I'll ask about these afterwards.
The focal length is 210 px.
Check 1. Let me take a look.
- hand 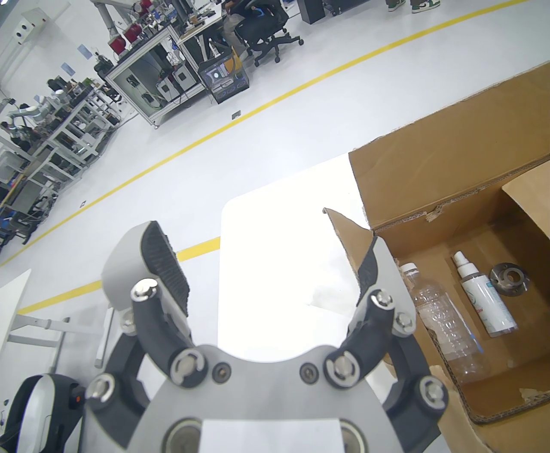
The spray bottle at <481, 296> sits 0.3 m from the camera.
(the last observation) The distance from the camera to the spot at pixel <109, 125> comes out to 4.1 m.
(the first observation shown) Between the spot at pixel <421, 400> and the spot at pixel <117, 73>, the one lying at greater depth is the spot at pixel <117, 73>.
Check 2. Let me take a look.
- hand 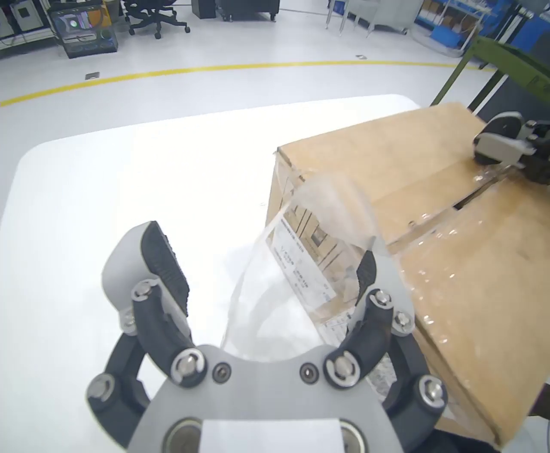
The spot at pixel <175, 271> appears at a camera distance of 0.1 m.
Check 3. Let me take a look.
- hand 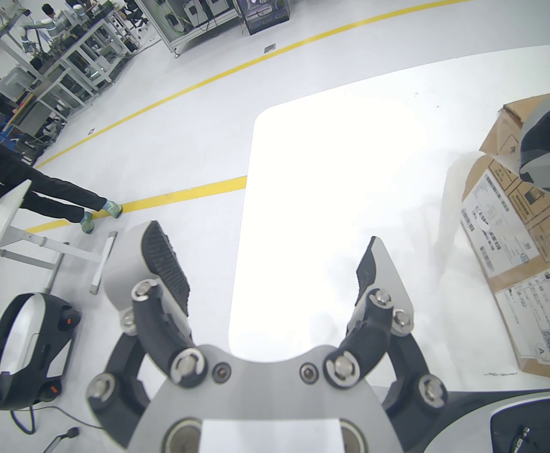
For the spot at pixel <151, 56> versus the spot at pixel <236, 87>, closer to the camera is the spot at pixel <236, 87>.
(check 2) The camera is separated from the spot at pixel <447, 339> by 0.1 m.
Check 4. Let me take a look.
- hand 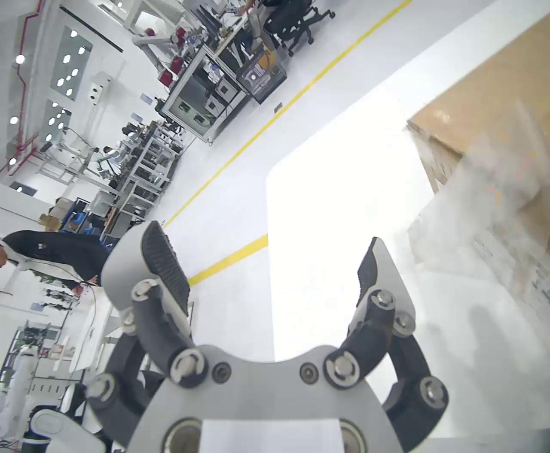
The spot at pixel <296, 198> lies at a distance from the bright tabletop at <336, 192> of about 0.1 m.
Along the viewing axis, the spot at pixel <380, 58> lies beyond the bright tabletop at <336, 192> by 1.0 m.
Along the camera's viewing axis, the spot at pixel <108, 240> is 4.6 m out.
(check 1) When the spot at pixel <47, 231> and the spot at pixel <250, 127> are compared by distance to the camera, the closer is the spot at pixel <250, 127>.
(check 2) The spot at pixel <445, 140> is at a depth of 0.2 m.
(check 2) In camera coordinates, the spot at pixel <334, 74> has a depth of 2.1 m.
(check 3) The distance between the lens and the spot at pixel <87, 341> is 1.2 m.
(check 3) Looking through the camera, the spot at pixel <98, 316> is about 1.3 m away.
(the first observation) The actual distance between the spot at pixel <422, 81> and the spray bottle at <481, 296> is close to 1.8 m.
